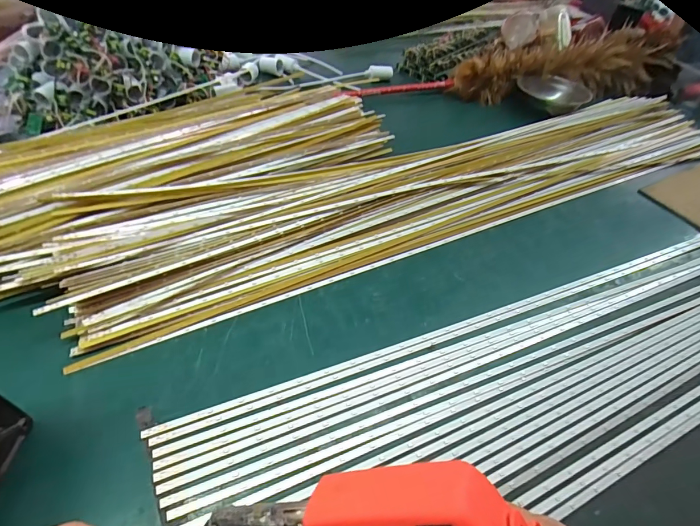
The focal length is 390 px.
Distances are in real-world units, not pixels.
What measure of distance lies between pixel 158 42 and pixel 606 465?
82.0cm

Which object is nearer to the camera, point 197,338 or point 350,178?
point 197,338

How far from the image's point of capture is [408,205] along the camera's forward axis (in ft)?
1.59

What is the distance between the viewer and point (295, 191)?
47.8 cm

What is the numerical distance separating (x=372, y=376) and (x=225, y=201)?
0.888 ft

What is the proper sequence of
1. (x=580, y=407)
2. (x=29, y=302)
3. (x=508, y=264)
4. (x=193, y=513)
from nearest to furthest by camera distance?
1. (x=193, y=513)
2. (x=580, y=407)
3. (x=29, y=302)
4. (x=508, y=264)

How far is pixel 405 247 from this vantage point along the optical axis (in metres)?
0.46

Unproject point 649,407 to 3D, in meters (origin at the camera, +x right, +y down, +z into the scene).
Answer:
(0.260, 0.125, 0.337)

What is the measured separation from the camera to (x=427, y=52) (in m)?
0.78

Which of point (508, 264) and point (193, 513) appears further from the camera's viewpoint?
point (508, 264)

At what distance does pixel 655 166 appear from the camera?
1.976 feet

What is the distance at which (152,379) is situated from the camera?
1.099ft

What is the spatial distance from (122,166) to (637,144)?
761mm

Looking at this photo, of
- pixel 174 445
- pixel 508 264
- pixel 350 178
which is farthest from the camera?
pixel 350 178

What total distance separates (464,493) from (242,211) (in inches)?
14.47

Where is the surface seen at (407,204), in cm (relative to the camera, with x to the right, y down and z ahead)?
(7.2, -7.3, 48.4)

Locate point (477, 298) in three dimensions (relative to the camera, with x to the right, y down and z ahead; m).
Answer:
(0.135, 0.038, 0.411)

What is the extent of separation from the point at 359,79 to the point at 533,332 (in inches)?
24.83

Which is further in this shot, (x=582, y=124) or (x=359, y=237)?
(x=582, y=124)

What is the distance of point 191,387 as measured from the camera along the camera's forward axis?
1.090 feet

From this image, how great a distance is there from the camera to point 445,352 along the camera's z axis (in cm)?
36.6

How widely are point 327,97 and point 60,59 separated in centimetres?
39.7

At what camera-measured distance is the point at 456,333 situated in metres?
0.38
